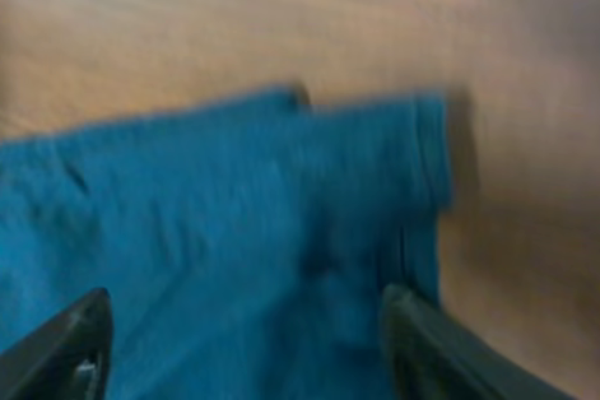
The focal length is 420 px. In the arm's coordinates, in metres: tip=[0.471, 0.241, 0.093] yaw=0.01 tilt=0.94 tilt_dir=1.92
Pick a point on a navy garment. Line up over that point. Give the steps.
Navy garment: at (242, 210)
Where the gripper would land: (339, 339)
Error right in the image ≈ -0.042 m
Error up in the image ≈ 0.062 m
Image right, in the arm's axes = (cos(yaw), sin(yaw)) = (cos(0.01), sin(0.01)) = (1.000, 0.010)
Image up, in the arm's axes = (-sin(yaw), cos(yaw)) = (-0.010, 1.000)
Move = error right × image right + error up × image up = -0.042 × (1.000, 0.010) + 0.062 × (-0.010, 1.000) = (-0.043, 0.062) m
Goal = tip + move = (0.471, 0.241) + (-0.043, 0.062) = (0.428, 0.303) m
Distance to move = √((-0.043)² + 0.062²) = 0.075 m
Lined up before moving (within 0.02 m)? 0.075 ≥ 0.02, so no
